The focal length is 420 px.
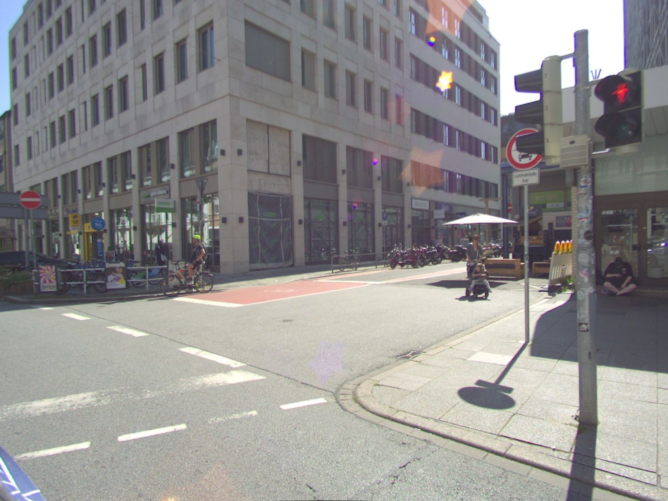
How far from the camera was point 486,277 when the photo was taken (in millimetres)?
11611

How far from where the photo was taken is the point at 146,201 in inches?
1032

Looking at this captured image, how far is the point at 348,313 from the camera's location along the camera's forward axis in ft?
30.6

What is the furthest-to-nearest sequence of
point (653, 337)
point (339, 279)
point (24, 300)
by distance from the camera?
point (339, 279) > point (24, 300) > point (653, 337)

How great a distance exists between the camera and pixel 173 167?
23.9 meters

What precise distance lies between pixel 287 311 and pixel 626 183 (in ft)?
30.8

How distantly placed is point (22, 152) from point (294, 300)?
4673cm

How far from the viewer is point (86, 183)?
32.9 metres

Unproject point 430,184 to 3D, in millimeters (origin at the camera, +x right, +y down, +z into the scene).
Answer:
(8775, -5809, 38009)

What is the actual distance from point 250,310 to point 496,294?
6.83m

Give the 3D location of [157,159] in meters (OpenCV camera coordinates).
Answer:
(-10.86, -5.42, 25.40)

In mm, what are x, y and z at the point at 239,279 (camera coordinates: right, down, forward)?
(-4186, 1241, 18277)

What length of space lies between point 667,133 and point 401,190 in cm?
2308

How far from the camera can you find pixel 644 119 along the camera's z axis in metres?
3.14

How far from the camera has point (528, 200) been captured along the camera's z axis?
22.4m

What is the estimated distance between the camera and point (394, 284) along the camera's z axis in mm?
14864

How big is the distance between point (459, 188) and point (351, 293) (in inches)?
1350

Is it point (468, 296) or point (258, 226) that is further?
point (258, 226)

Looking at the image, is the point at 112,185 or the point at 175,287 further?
the point at 112,185

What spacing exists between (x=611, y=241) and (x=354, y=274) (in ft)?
36.8

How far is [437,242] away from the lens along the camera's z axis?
112 ft

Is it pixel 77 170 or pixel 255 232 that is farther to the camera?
pixel 77 170

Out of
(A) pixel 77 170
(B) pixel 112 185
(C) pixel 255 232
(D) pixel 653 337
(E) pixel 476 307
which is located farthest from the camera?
(A) pixel 77 170
